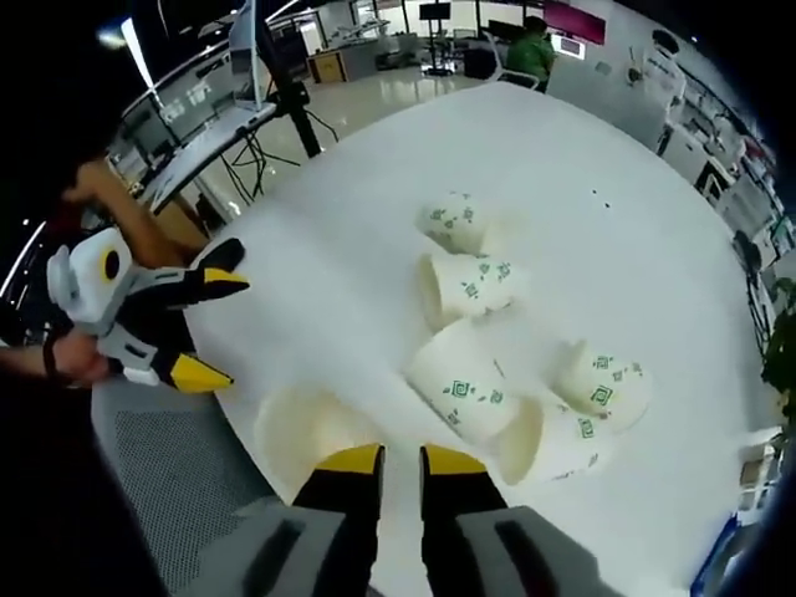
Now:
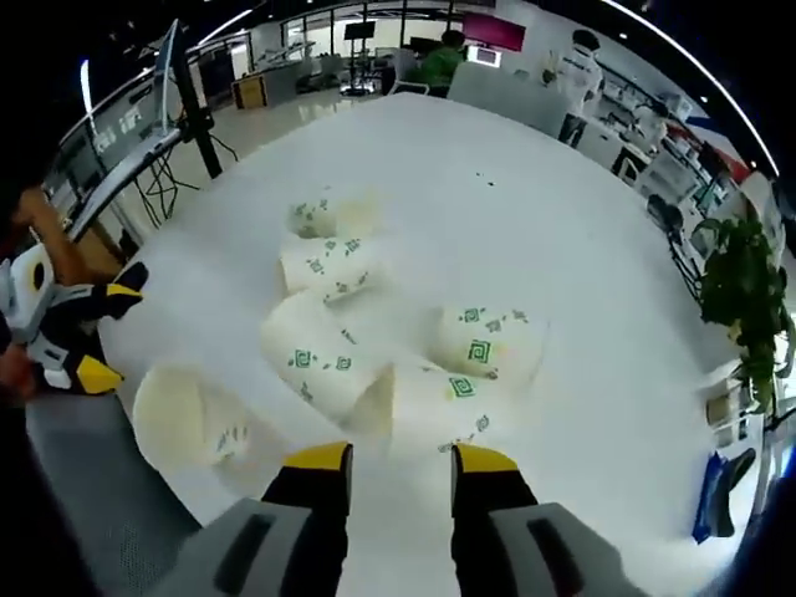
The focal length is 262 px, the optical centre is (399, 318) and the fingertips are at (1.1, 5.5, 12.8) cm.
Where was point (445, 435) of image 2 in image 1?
[564, 468]
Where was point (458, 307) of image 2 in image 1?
[592, 353]
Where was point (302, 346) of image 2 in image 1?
[462, 377]
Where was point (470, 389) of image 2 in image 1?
[592, 431]
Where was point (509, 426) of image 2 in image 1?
[608, 464]
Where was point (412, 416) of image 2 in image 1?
[549, 452]
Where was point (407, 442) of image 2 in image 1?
[536, 473]
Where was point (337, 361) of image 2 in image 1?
[492, 394]
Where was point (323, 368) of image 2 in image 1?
[479, 400]
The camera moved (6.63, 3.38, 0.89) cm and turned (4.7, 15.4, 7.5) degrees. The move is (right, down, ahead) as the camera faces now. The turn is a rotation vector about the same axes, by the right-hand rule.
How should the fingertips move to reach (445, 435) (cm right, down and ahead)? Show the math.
Same point in image 1: (564, 468)
Lens distortion: too large to triangulate
Depth ≈ 14.8 cm
Right of the camera ≈ 2.9 cm
Down from the camera ≈ 7.2 cm
Offset = (right, down, depth) - fingertips = (2.9, 7.2, 14.8) - (1.1, 5.5, 12.8) = (1.8, 1.7, 2.0) cm
Would the fingertips close on that exact spot? no
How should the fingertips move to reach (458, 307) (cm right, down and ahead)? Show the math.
Same point in image 1: (592, 353)
Lens distortion: too large to triangulate
Depth ≈ 19.8 cm
Right of the camera = (x - centre x) × depth / focal length = (458 - 399) × 19.8 / 262 = 4.5 cm
Down from the camera = (y - centre y) × depth / focal length = (307 - 318) × 19.8 / 262 = -0.8 cm
Offset = (right, down, depth) - fingertips = (4.5, -0.8, 19.8) - (1.1, 5.5, 12.8) = (3.4, -6.3, 7.0) cm
Would the fingertips close on that exact spot? no
